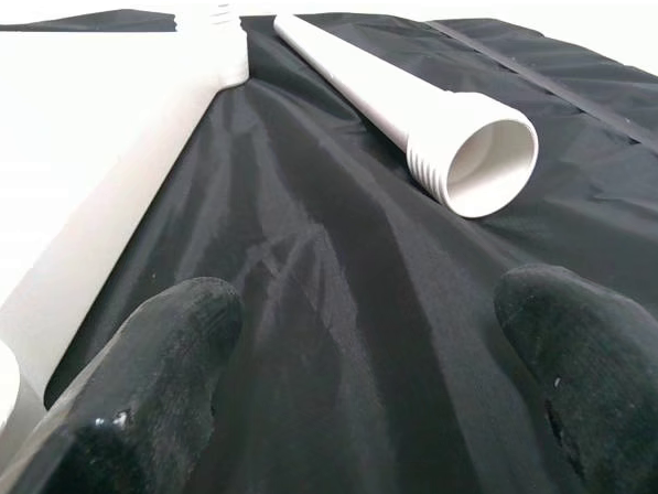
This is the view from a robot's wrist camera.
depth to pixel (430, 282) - 0.148 meters
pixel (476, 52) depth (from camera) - 0.412 meters
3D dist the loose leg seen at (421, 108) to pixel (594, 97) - 0.192 meters
